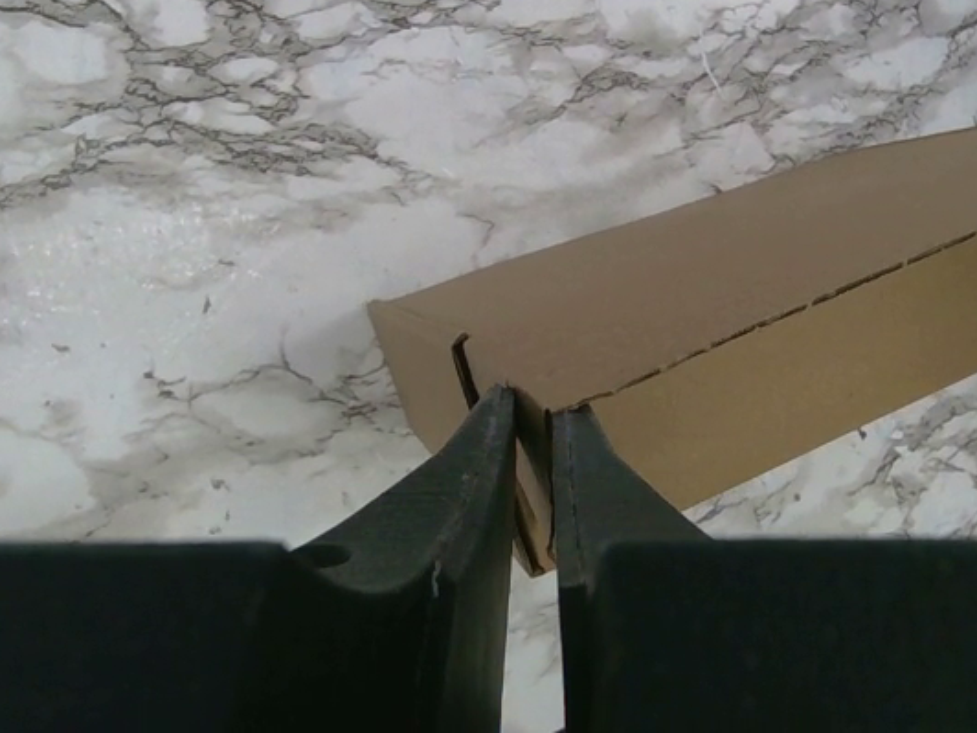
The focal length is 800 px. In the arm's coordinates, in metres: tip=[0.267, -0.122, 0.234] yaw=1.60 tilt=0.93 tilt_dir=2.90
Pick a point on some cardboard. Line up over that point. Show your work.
Cardboard: at (689, 309)
Spot straight below the gripper: (391, 350)
Gap right in the image ≈ 0.038 m
Gap up in the image ≈ 0.018 m
Image right, in the arm's axes = (cos(yaw), sin(yaw)) = (cos(1.60), sin(1.60)) = (-0.029, 1.000)
Image up, in the arm's axes = (-sin(yaw), cos(yaw)) = (-1.000, -0.029)
Move = gap right × image right + gap up × image up = 0.038 × (-0.029, 1.000) + 0.018 × (-1.000, -0.029) = (-0.019, 0.037) m
New position = tip + move = (0.267, -0.122) + (-0.019, 0.037) = (0.248, -0.085) m
Distance to move = √((-0.019)² + 0.037²) = 0.042 m
Already lined up (within 0.02 m)? 0.042 ≥ 0.02, so no
